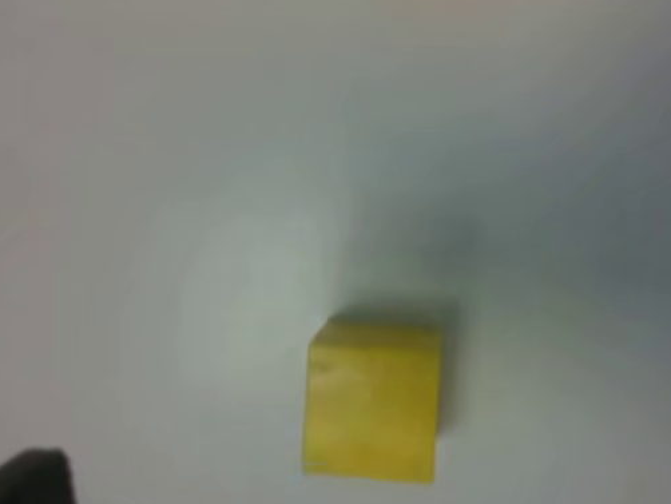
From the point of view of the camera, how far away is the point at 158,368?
0.275 metres

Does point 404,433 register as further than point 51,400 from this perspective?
No

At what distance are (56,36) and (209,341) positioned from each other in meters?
0.110

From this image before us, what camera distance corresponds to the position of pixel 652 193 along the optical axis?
25.5cm

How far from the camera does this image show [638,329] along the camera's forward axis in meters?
0.258

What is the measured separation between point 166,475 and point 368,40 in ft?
0.519

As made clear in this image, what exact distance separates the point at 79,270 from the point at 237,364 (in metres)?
0.061

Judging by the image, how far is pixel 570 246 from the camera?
0.259m

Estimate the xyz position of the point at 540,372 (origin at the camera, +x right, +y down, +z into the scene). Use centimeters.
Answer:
(6.7, 3.9, 26.2)

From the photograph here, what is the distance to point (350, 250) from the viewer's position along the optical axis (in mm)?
266

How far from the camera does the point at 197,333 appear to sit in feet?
0.894

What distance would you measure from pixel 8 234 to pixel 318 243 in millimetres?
102

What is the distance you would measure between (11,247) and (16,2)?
0.260 ft

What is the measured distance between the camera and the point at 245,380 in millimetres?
272

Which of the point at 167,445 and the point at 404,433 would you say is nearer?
the point at 404,433

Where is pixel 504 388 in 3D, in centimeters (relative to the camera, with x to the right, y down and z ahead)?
(5.5, 4.5, 26.3)

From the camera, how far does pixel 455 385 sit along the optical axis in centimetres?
26.5

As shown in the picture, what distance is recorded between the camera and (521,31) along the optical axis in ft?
0.842

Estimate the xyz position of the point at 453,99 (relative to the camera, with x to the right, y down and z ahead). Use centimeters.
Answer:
(3.8, -4.9, 26.0)

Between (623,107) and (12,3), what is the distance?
198 mm
